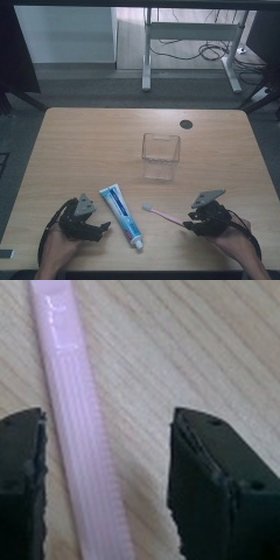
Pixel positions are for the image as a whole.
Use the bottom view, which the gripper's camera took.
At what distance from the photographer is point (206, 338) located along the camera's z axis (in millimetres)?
146

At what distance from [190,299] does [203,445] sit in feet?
0.24

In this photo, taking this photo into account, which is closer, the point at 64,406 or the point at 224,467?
the point at 224,467

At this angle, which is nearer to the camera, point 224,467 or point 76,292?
point 224,467

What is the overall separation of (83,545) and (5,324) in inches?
2.61

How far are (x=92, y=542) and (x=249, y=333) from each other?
0.07 metres

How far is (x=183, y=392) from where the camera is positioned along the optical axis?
141 millimetres

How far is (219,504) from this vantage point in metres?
0.08

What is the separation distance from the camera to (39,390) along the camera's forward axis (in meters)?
0.14

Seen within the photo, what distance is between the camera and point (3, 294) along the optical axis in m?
0.14

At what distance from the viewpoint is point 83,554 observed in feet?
0.41

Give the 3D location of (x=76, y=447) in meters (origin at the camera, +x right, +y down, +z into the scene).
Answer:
(-0.017, 0.007, 0.132)

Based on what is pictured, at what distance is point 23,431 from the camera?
91 millimetres

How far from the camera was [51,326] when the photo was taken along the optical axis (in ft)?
0.46

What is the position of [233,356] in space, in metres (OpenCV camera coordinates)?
(0.026, -0.018, 0.145)

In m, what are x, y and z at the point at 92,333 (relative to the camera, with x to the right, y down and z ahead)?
(-0.014, -0.025, 0.142)

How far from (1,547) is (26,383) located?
70mm

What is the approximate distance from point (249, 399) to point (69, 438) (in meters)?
0.05

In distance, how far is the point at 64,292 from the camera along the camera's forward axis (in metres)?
0.14
